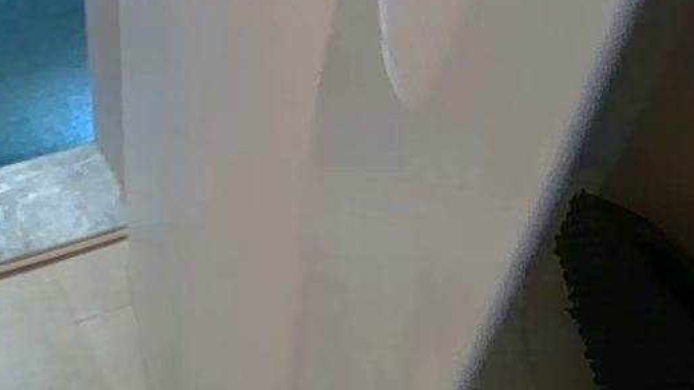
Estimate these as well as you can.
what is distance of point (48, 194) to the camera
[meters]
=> 1.400 meters
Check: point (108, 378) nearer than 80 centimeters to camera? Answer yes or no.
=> no
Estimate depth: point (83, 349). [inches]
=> 47.2 inches
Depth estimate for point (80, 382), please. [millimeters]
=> 1161 millimeters
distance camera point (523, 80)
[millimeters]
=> 175 millimeters
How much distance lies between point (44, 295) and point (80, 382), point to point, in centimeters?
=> 17.3 centimeters
